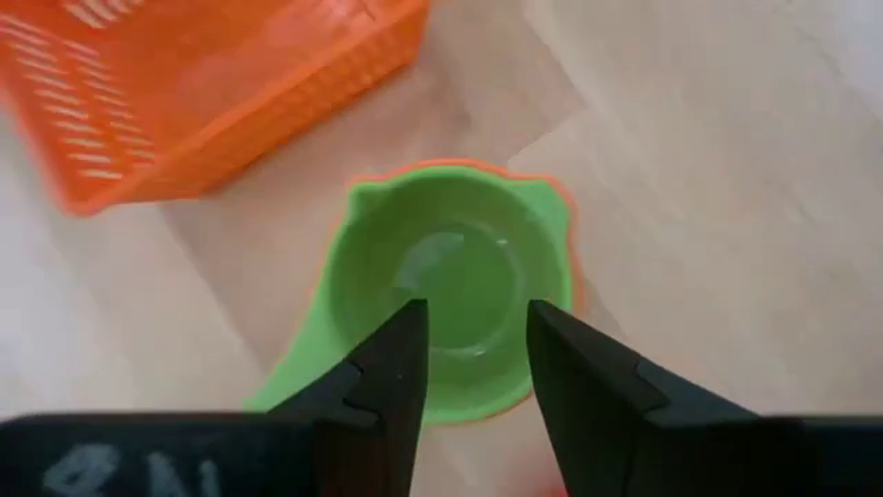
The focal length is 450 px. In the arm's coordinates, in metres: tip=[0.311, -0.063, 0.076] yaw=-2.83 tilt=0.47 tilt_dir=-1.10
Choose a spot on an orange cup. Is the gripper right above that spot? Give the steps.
Orange cup: pixel (563, 207)
Spot straight below the gripper: (481, 312)
Offset right in the picture ~ 0.025 m
Offset up in the picture ~ 0.034 m
Picture right, in the arm's axes = (cos(yaw), sin(yaw)) = (cos(-2.83), sin(-2.83)) = (-0.952, -0.307)
Picture up, in the arm's axes = (-sin(yaw), cos(yaw)) = (0.307, -0.952)
Move = offset right * picture right + offset up * picture up = 0.025 * (-0.952, -0.307) + 0.034 * (0.307, -0.952) = (-0.013, -0.040) m
Target = tip + move = (0.311, -0.063) + (-0.013, -0.040) = (0.298, -0.103) m
Length of the move = sqrt((-0.013)**2 + (-0.040)**2) = 0.042 m
Lined up (within 0.02 m)? 0.042 >= 0.02, so no
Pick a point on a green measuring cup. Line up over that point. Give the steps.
Green measuring cup: pixel (455, 297)
Spot straight below the gripper: (481, 312)
Offset right in the picture ~ -0.011 m
Offset up in the picture ~ 0.006 m
Picture right, in the arm's axes = (cos(yaw), sin(yaw)) = (cos(-2.83), sin(-2.83)) = (-0.952, -0.307)
Picture up, in the arm's axes = (-sin(yaw), cos(yaw)) = (0.307, -0.952)
Move = offset right * picture right + offset up * picture up = -0.011 * (-0.952, -0.307) + 0.006 * (0.307, -0.952) = (0.012, -0.002) m
Target = tip + move = (0.311, -0.063) + (0.012, -0.002) = (0.323, -0.065) m
Length of the move = sqrt(0.012**2 + (-0.002)**2) = 0.012 m
Lined up to begin with (within 0.02 m)? 0.012 < 0.02, so yes
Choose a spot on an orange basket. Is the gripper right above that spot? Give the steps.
Orange basket: pixel (207, 83)
Spot straight below the gripper: (481, 312)
Offset right in the picture ~ -0.127 m
Offset up in the picture ~ 0.104 m
Picture right, in the arm's axes = (cos(yaw), sin(yaw)) = (cos(-2.83), sin(-2.83)) = (-0.952, -0.307)
Picture up, in the arm's axes = (-sin(yaw), cos(yaw)) = (0.307, -0.952)
Move = offset right * picture right + offset up * picture up = -0.127 * (-0.952, -0.307) + 0.104 * (0.307, -0.952) = (0.153, -0.060) m
Target = tip + move = (0.311, -0.063) + (0.153, -0.060) = (0.464, -0.123) m
Length of the move = sqrt(0.153**2 + (-0.060)**2) = 0.164 m
Lined up (within 0.02 m)? 0.164 >= 0.02, so no
